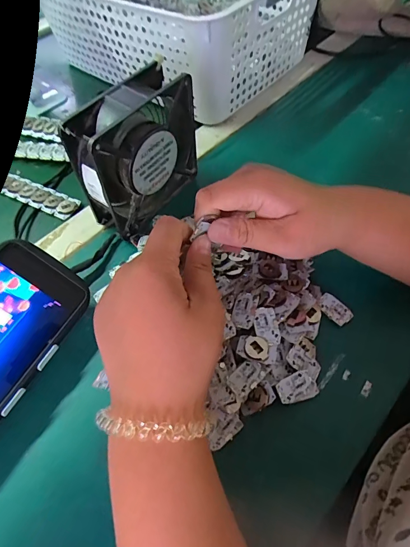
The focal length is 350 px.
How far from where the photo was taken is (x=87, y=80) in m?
0.570

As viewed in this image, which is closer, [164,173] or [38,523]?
[38,523]

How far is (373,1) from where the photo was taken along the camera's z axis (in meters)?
0.499

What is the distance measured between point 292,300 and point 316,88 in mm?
374

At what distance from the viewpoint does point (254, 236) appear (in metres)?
0.236

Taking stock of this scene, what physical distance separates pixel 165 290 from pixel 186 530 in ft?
0.372

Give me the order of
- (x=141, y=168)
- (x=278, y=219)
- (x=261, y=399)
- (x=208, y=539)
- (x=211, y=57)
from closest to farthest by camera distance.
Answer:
(x=208, y=539), (x=278, y=219), (x=261, y=399), (x=141, y=168), (x=211, y=57)

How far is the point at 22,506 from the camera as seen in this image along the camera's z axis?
0.247 m

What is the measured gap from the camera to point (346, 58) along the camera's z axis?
0.541 m

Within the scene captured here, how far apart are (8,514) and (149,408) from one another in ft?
0.522

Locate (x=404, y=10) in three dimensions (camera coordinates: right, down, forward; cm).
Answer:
(28.9, -38.1, 51.3)

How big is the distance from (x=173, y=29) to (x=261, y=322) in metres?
0.321

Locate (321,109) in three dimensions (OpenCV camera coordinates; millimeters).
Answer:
(161, -227, 490)

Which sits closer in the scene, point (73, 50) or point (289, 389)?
point (289, 389)

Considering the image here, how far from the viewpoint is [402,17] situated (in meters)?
0.528

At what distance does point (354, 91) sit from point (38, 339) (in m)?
0.510

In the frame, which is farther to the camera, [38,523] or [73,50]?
[73,50]

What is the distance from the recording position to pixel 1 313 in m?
0.269

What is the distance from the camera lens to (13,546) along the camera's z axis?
23.5cm

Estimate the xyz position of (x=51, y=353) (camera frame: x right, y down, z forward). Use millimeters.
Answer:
(-118, 62, 274)

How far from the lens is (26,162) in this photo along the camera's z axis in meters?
0.440

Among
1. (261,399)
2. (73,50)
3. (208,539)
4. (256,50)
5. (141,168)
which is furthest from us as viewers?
(73,50)

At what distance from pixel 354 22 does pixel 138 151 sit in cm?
48.6
